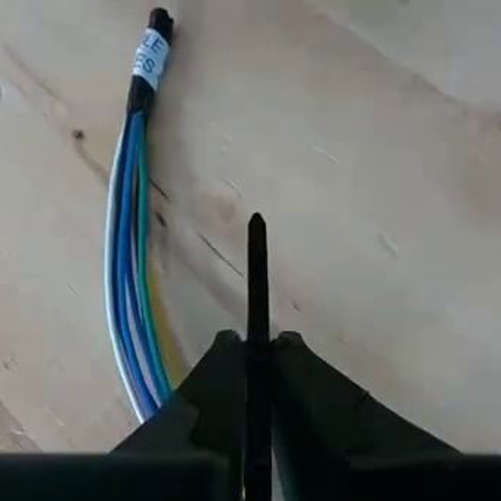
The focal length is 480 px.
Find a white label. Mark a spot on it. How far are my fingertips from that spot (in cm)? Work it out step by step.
Where the fingertips would meet: at (256, 353), depth ≈ 11.0 cm
White label: at (154, 46), depth ≈ 16.6 cm
Forward = object depth - fingertip depth = 16.6 - 11.0 = 5.6 cm
Right of the fingertips ≈ -3.0 cm
Down from the fingertips ≈ -9.7 cm
Distance = √(forward² + right² + down²) = √(5.6² + (-3.0)² + (-9.7)²) = 11.6 cm
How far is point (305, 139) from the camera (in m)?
0.155
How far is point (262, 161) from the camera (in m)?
0.158
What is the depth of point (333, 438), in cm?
6.1
